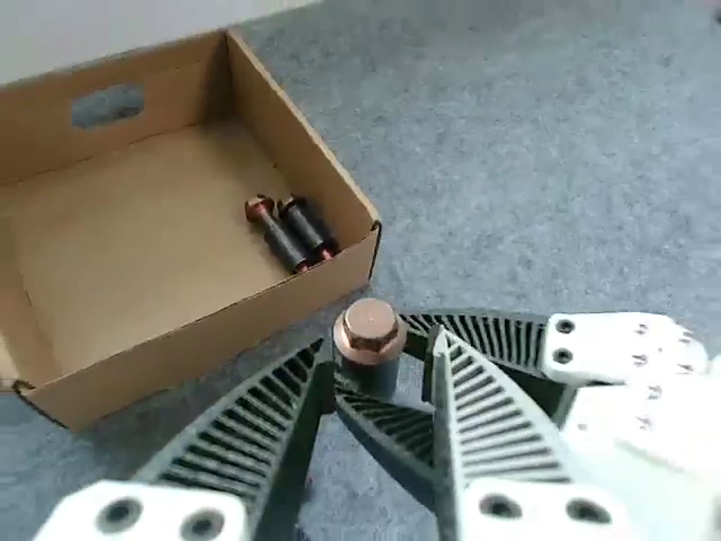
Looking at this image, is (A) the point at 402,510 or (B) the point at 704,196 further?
(B) the point at 704,196

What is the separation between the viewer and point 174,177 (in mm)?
338

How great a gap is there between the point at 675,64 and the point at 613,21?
0.073 metres

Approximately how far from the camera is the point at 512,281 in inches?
13.22

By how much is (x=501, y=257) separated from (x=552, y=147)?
0.122 meters

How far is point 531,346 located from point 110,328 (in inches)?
8.90

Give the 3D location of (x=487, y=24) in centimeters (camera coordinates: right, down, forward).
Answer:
(12.5, -22.2, 47.4)

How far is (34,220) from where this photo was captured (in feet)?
1.017

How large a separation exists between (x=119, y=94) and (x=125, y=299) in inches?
6.39

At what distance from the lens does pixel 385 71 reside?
1.363 feet

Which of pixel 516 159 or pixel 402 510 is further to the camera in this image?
pixel 516 159

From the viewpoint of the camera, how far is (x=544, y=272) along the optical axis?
1.130 feet

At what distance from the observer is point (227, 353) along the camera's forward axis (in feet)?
0.884

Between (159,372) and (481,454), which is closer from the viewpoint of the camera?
(481,454)

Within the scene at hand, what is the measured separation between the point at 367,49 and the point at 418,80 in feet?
0.167

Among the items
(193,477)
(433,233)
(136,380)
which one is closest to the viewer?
(193,477)

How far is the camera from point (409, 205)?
351mm

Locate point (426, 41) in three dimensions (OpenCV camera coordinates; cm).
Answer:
(6.5, -19.4, 44.6)

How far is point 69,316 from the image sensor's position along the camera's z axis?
28.2 cm

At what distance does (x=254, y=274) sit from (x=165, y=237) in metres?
0.061

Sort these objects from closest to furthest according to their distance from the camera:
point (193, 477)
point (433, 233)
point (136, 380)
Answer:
1. point (193, 477)
2. point (136, 380)
3. point (433, 233)

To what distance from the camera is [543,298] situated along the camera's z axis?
33.3 cm

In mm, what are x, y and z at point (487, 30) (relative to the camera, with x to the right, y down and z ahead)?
(123, -213, 469)
